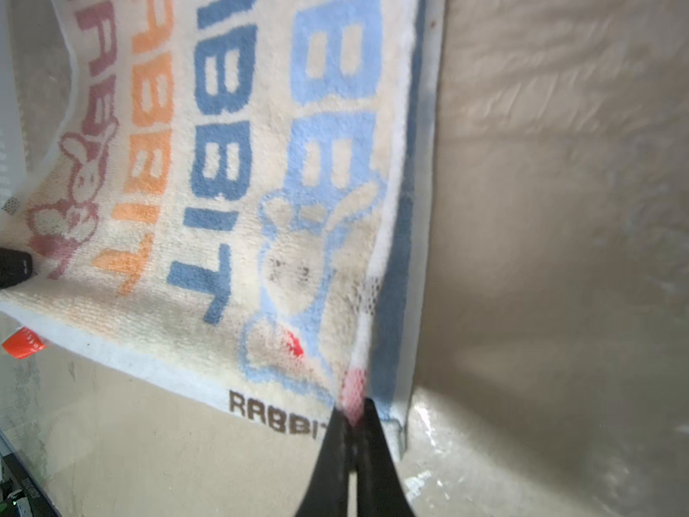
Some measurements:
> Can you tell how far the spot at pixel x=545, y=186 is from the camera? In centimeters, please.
8 centimetres
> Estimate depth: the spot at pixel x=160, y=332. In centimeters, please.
13 centimetres
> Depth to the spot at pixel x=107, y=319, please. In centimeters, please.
14 centimetres
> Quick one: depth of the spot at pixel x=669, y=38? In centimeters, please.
7 centimetres
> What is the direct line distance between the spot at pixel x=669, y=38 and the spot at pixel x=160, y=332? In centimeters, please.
19 centimetres
